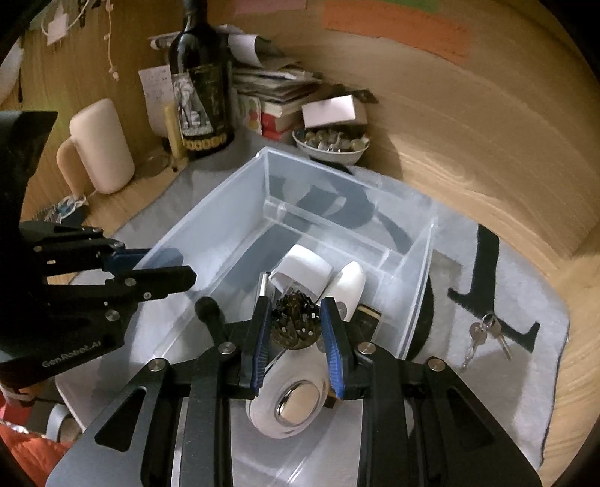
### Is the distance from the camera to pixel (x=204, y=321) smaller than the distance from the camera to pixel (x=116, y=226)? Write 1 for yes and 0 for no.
1

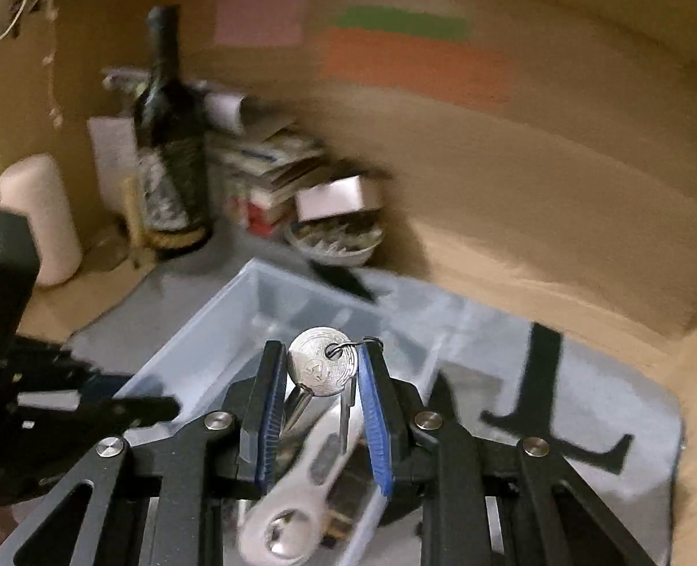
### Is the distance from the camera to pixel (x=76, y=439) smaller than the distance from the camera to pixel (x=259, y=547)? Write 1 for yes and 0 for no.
1

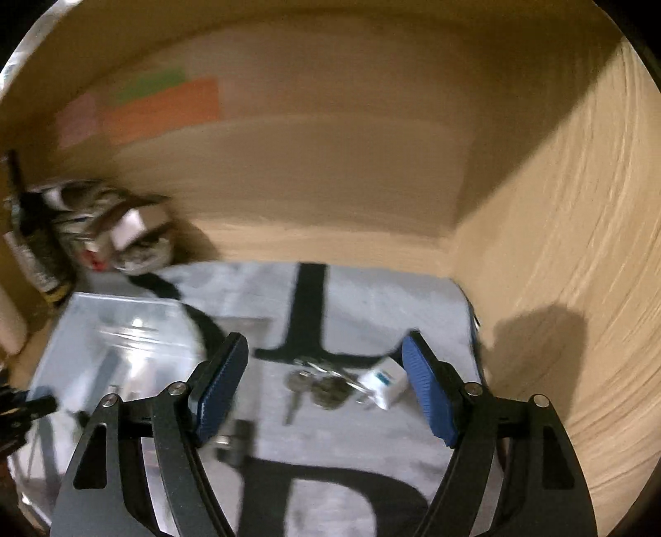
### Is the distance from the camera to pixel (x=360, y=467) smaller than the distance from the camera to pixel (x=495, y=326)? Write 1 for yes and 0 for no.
1

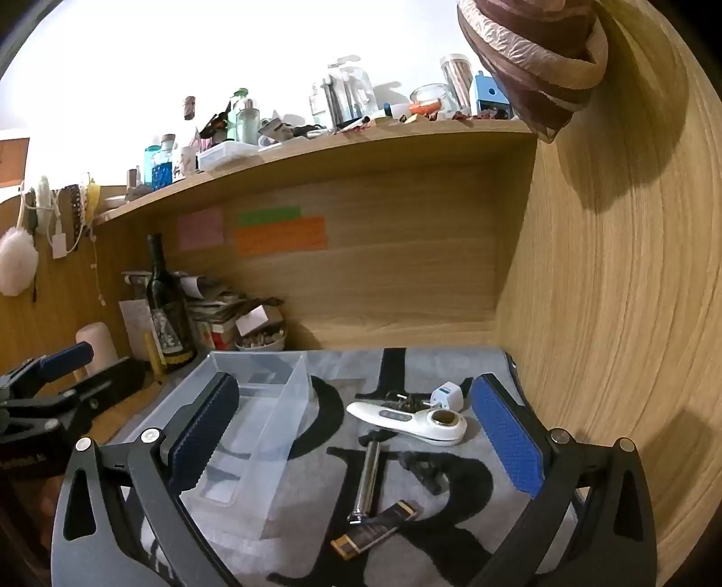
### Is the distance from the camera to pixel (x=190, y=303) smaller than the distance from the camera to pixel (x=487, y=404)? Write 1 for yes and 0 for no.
0

